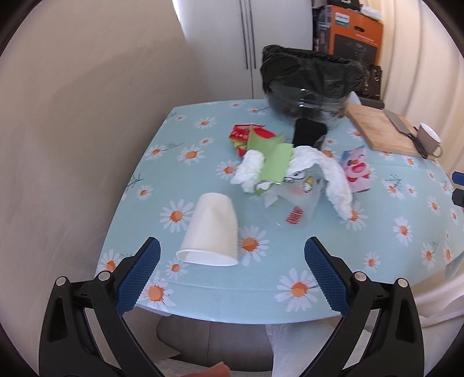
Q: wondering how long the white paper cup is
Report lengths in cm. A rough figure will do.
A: About 10 cm.
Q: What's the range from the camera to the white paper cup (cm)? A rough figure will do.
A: About 21 cm.
